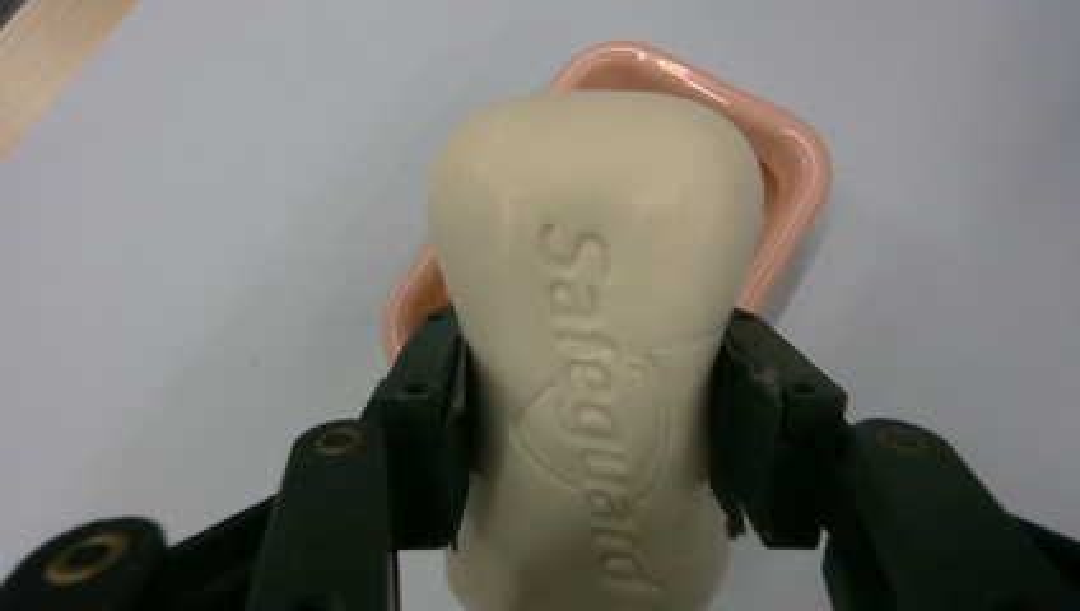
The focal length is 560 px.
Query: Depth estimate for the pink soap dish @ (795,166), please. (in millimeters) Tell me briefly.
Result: Depth: 152 mm.
